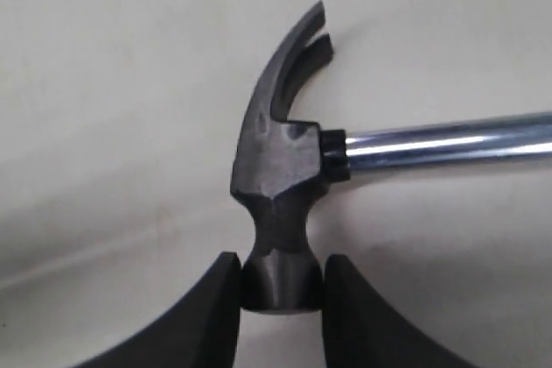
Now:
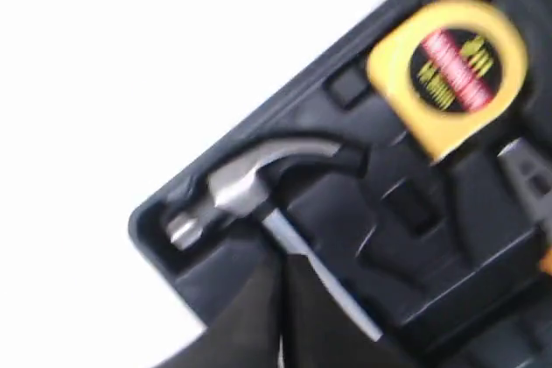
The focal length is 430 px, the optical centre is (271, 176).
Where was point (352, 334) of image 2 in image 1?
on the gripper
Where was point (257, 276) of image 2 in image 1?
on the gripper
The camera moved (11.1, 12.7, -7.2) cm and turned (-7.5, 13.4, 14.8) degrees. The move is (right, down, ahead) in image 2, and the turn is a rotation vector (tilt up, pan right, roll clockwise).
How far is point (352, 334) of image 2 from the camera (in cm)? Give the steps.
Match in image 1: it moves with the camera, so can't triangulate
Estimated depth ≈ 7.7 cm
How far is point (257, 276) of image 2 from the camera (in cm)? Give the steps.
Match in image 1: it moves with the camera, so can't triangulate
Estimated depth ≈ 10.1 cm
